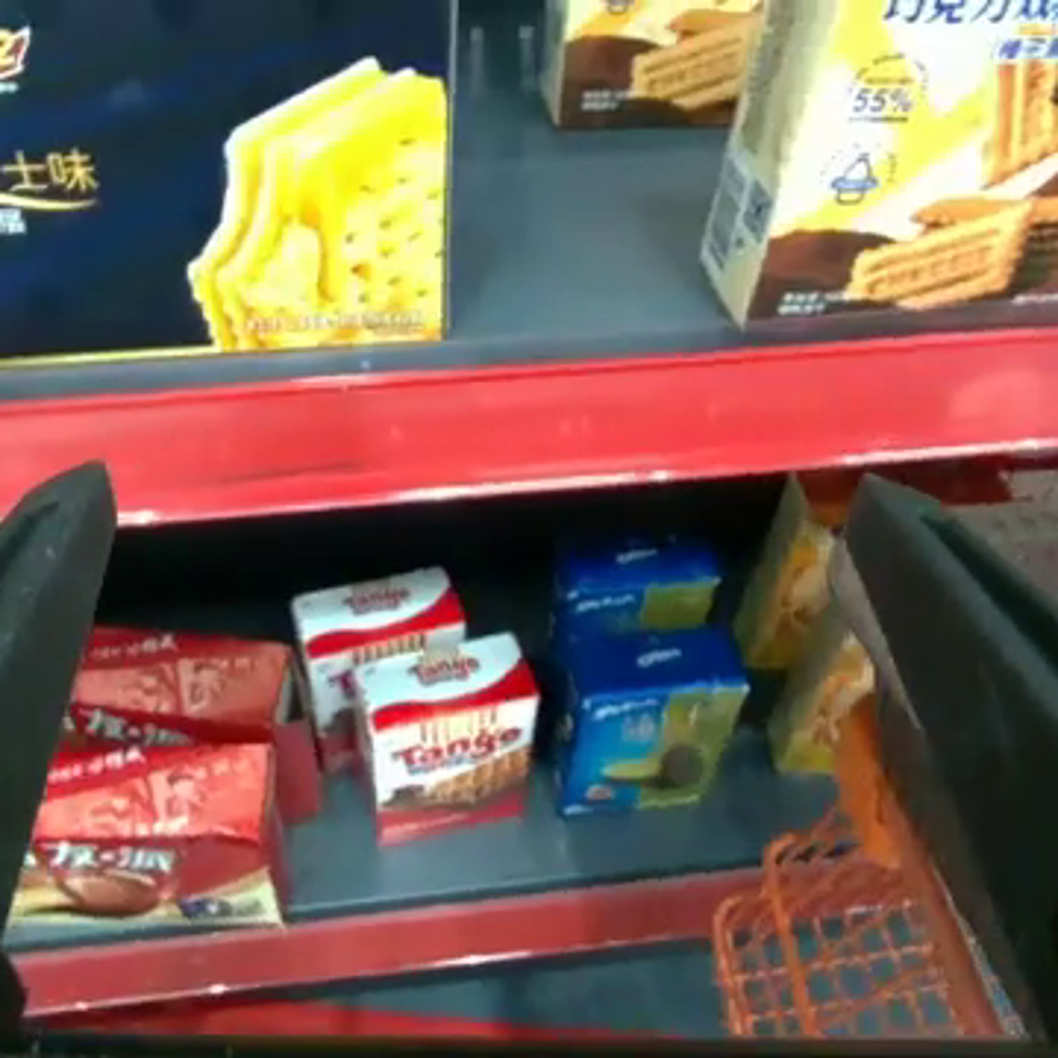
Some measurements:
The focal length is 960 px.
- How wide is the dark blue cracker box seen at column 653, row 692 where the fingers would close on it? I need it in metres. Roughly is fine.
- Around 0.11 metres across.
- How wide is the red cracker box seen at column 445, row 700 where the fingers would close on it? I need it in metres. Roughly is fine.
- Around 0.10 metres across.
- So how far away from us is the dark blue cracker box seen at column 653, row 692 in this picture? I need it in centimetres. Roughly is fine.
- 57 centimetres or so.
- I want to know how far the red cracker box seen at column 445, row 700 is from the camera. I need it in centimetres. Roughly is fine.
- The depth is 56 centimetres.
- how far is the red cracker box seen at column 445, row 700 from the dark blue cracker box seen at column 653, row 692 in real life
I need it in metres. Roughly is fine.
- About 0.12 metres.
